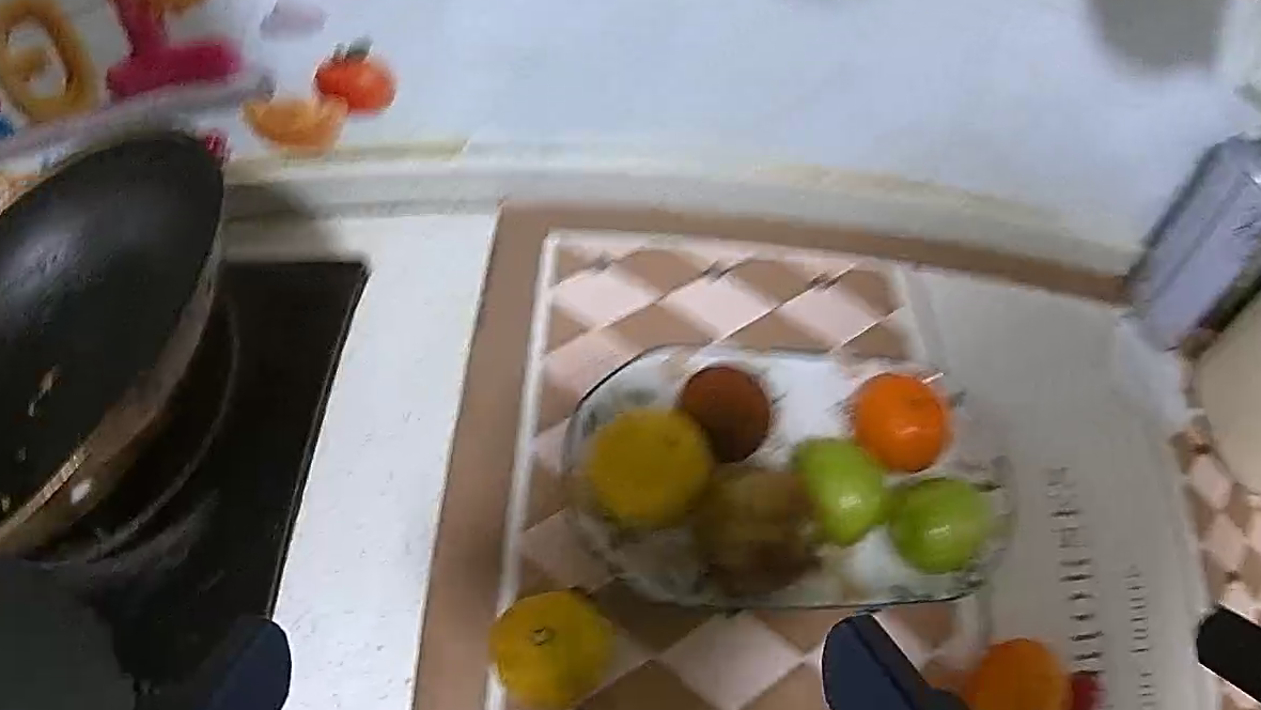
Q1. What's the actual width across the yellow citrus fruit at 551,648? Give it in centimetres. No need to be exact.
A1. 6 centimetres.

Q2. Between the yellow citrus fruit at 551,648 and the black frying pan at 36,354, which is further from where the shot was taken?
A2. The black frying pan.

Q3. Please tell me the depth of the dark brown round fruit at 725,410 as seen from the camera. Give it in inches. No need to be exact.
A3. 13 inches.

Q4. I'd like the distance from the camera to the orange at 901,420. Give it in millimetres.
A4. 336 millimetres.

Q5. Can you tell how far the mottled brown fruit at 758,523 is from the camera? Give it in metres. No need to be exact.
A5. 0.30 metres.

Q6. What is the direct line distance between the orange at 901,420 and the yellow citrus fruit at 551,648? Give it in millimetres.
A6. 230 millimetres.

